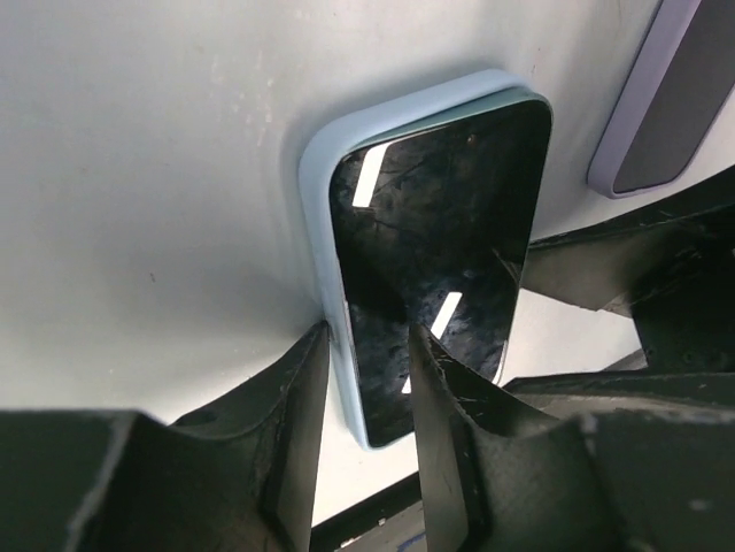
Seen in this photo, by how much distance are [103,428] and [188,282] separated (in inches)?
3.28

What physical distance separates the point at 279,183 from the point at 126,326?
5.1 centimetres

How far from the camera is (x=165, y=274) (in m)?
0.107

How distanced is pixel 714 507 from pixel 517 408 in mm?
50

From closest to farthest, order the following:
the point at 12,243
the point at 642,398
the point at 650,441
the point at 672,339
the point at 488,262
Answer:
the point at 650,441
the point at 12,243
the point at 642,398
the point at 488,262
the point at 672,339

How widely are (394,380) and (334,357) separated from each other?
0.087 feet

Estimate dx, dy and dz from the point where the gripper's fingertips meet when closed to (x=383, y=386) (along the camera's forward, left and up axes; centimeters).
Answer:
(1.8, -0.6, -2.2)

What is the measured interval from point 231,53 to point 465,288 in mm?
105

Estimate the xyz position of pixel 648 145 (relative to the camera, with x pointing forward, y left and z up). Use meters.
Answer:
(0.188, -0.117, 0.056)

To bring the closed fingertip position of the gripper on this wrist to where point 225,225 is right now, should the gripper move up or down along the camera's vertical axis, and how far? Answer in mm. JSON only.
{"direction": "up", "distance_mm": 31}

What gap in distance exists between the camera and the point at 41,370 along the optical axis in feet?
0.336

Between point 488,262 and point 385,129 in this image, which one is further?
point 488,262

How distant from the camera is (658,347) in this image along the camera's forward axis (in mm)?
190

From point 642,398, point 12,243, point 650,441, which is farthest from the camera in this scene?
point 642,398

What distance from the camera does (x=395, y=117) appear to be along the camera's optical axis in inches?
4.34

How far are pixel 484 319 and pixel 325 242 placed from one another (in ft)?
0.278

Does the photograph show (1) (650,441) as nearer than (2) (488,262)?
Yes

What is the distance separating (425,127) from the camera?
112mm

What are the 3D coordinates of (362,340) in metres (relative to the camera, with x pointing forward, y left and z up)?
(0.146, 0.003, -0.020)

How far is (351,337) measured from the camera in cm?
14.3

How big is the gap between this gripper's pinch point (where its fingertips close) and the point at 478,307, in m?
0.047

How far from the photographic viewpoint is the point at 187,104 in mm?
89

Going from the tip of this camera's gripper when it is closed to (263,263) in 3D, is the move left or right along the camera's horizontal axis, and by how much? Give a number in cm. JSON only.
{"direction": "left", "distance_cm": 2.8}

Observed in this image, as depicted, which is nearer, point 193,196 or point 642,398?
point 193,196

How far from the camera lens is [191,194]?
10.0cm

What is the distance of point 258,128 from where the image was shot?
10.1 cm

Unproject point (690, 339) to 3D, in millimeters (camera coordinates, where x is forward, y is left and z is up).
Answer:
(178, -128, -24)
